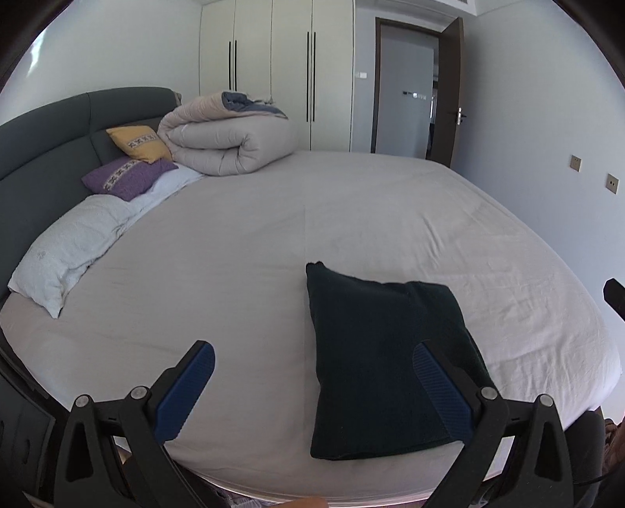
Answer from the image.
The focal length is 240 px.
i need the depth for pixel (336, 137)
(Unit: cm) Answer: 229.0
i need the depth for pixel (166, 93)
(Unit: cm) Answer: 138.7
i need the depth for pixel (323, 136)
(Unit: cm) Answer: 230.0
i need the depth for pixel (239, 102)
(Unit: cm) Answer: 112.4
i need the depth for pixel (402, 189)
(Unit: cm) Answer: 91.4
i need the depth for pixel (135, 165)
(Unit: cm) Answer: 89.3
